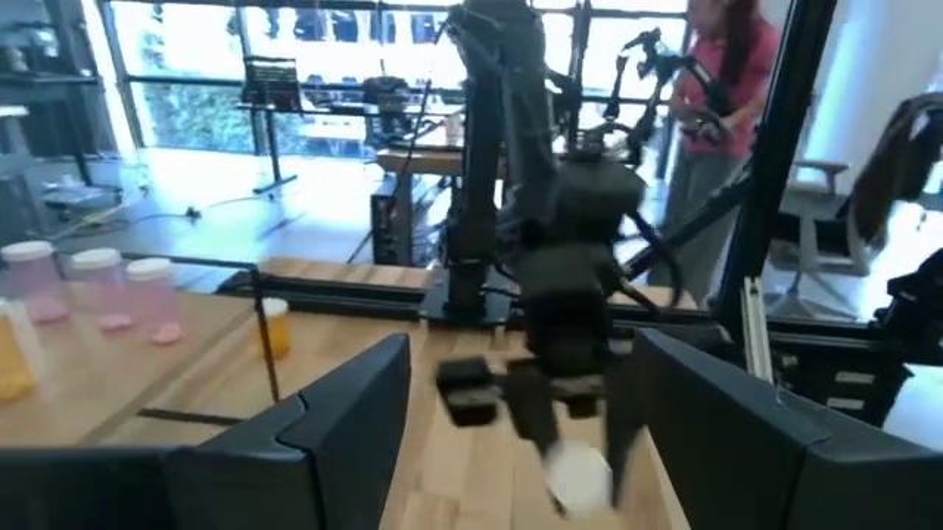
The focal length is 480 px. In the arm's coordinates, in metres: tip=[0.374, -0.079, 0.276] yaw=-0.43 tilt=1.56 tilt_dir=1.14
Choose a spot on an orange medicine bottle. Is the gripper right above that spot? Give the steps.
Orange medicine bottle: pixel (18, 382)
Spot straight below the gripper: below the picture
Error right in the picture ≈ -0.284 m
Error up in the picture ≈ 0.150 m
Picture right, in the arm's axes = (cos(yaw), sin(yaw)) = (cos(-0.43), sin(-0.43)) = (0.909, -0.417)
Picture up, in the arm's axes = (-sin(yaw), cos(yaw)) = (0.417, 0.909)
Move = error right × picture right + error up × picture up = -0.284 × (0.909, -0.417) + 0.150 × (0.417, 0.909) = (-0.196, 0.255) m
Target = tip + move = (0.374, -0.079) + (-0.196, 0.255) = (0.178, 0.176) m
Length of the move = √((-0.196)² + 0.255²) = 0.322 m
Lined up (within 0.02 m)? 0.322 ≥ 0.02, so no
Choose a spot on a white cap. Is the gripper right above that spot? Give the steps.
White cap: pixel (149, 270)
Spot straight below the gripper: below the picture
Error right in the picture ≈ -0.233 m
Error up in the picture ≈ 0.210 m
Picture right, in the arm's axes = (cos(yaw), sin(yaw)) = (cos(-0.43), sin(-0.43)) = (0.909, -0.417)
Picture up, in the arm's axes = (-sin(yaw), cos(yaw)) = (0.417, 0.909)
Move = error right × picture right + error up × picture up = -0.233 × (0.909, -0.417) + 0.210 × (0.417, 0.909) = (-0.124, 0.288) m
Target = tip + move = (0.374, -0.079) + (-0.124, 0.288) = (0.250, 0.209) m
Length of the move = √((-0.124)² + 0.288²) = 0.314 m
Lined up (within 0.02 m)? 0.314 ≥ 0.02, so no
